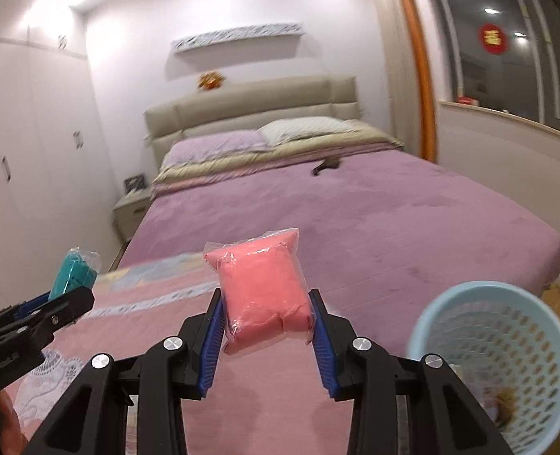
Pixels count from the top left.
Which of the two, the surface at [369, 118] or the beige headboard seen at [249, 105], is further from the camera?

The surface at [369, 118] is the farther one.

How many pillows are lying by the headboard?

Two

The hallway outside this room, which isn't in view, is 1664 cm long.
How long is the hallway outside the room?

The hallway is 1664 cm long.

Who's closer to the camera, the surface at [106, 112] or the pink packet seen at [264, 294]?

The pink packet seen at [264, 294] sits closer.

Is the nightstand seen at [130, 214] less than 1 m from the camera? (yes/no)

no

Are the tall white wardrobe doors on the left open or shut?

Shut

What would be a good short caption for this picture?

Gripper holding a pink packet in a bedroom

